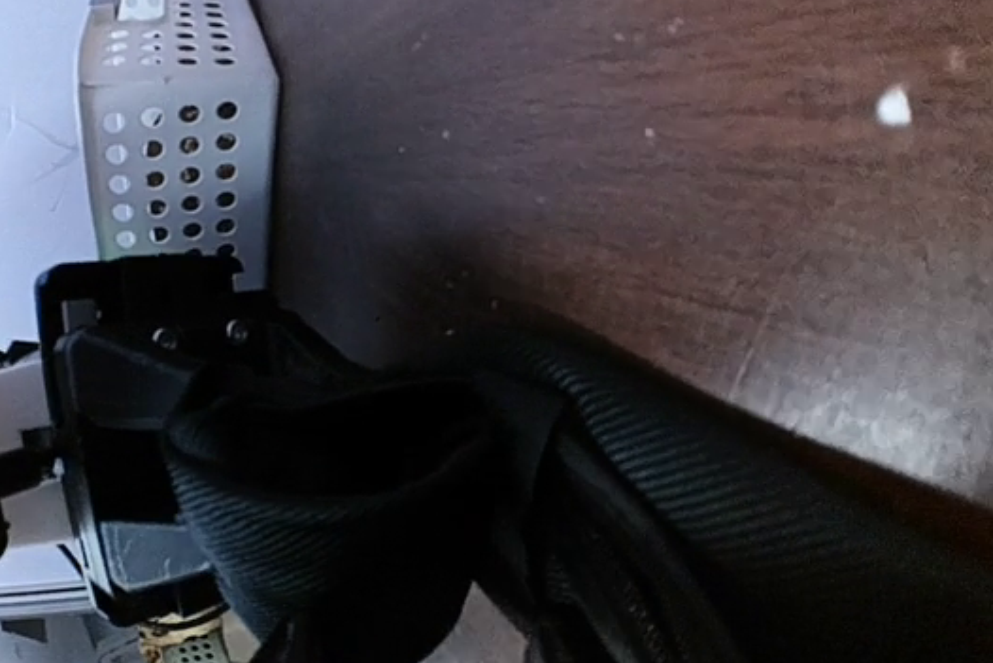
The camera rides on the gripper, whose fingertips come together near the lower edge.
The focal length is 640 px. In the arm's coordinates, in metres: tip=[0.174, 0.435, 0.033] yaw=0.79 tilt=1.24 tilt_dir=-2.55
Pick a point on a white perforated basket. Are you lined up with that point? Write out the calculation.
White perforated basket: at (174, 67)
Where the gripper would land if lowered straight down: (423, 641)
Gap right in the picture ~ -0.191 m
Gap up in the picture ~ 0.115 m
Picture right, in the arm's axes = (cos(yaw), sin(yaw)) = (cos(0.79), sin(0.79)) = (0.704, 0.710)
Picture up, in the arm's axes = (-sin(yaw), cos(yaw)) = (-0.710, 0.704)
Move = gap right * picture right + gap up * picture up = -0.191 * (0.704, 0.710) + 0.115 * (-0.710, 0.704) = (-0.216, -0.055) m
Goal = tip + move = (0.174, 0.435) + (-0.216, -0.055) = (-0.042, 0.380) m
Distance to move = sqrt((-0.216)**2 + (-0.055)**2) = 0.223 m
Lined up (within 0.02 m)? 0.223 >= 0.02, so no
